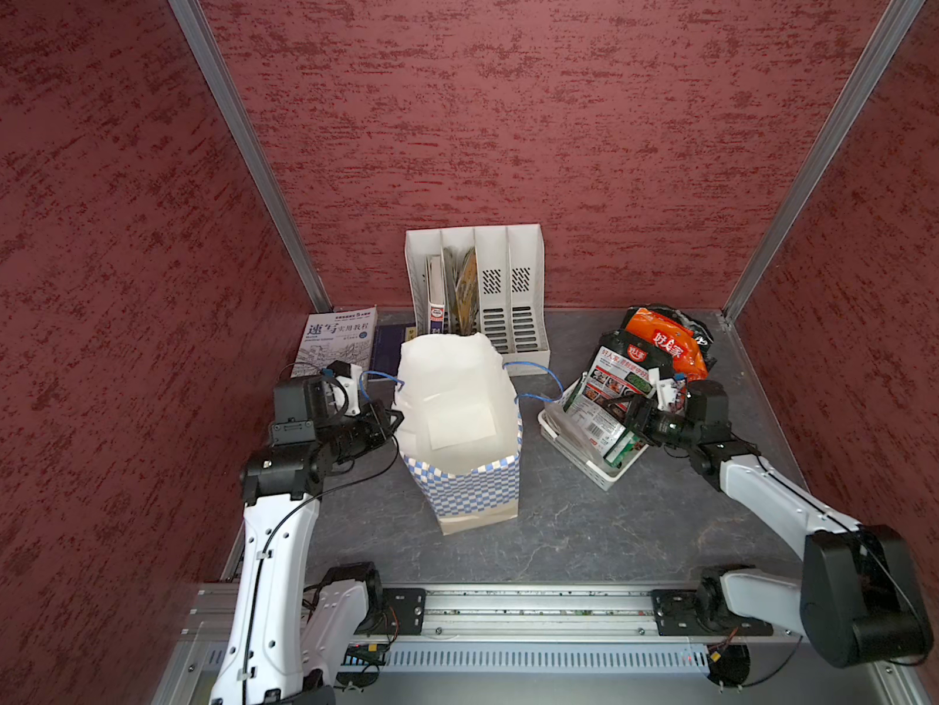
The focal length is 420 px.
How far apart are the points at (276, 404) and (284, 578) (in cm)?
20.1
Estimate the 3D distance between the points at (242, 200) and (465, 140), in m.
0.485
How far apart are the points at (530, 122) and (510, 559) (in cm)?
86.2
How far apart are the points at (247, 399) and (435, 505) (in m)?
0.495
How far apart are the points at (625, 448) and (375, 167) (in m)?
0.819
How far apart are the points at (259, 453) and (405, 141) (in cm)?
69.3
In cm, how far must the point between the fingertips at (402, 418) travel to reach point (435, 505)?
16.0
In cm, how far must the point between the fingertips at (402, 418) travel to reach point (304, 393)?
21.7
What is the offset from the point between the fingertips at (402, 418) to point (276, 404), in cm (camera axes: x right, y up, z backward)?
-10.5, 4.9, 20.4
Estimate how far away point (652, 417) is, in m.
0.774
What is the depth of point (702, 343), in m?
0.885
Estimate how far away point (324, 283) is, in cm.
120.3
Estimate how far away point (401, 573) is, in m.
0.796
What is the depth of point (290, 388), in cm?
52.5
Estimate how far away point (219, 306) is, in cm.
82.4
